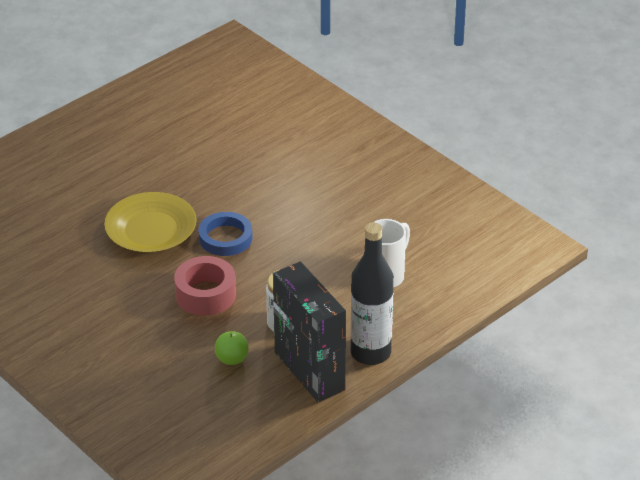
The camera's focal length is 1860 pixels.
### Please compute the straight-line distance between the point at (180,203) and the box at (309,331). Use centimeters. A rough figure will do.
59 cm

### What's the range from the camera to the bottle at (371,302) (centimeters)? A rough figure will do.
331 cm

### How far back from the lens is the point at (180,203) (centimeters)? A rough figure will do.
373 cm

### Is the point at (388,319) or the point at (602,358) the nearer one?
the point at (388,319)

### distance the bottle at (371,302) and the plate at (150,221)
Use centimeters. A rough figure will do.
61 cm

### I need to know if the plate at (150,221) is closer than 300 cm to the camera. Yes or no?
no

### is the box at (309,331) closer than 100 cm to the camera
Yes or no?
no

